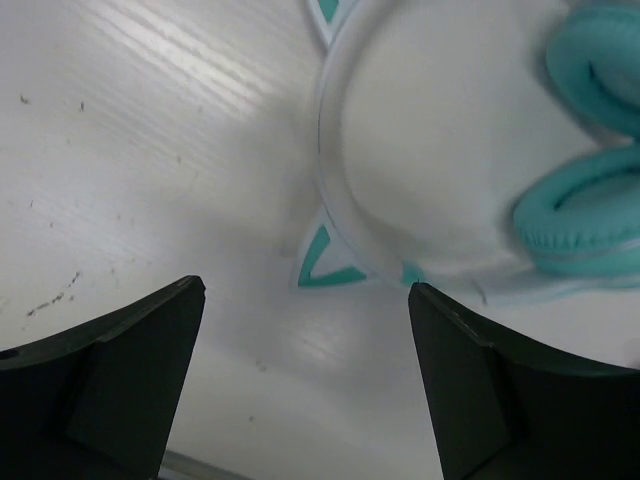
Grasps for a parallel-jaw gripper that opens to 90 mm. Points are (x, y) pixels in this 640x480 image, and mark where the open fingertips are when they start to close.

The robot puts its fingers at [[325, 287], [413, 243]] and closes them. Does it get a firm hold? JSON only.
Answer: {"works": false, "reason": "slips"}

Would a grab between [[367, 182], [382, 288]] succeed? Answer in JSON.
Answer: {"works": false, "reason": "slips"}

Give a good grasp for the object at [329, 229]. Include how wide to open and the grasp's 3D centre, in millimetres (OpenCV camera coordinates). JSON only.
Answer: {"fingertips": [[272, 272], [363, 226]], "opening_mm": 57, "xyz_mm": [-1, 3, 221]}

